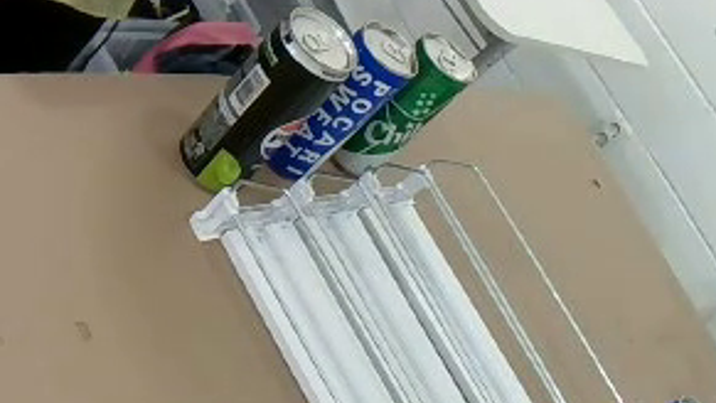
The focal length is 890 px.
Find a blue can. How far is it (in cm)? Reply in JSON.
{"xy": [296, 151], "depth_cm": 60.7}
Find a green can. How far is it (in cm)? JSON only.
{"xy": [449, 70], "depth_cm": 64.8}
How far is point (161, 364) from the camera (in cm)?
49.9
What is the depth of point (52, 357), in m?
0.447
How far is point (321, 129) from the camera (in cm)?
59.5
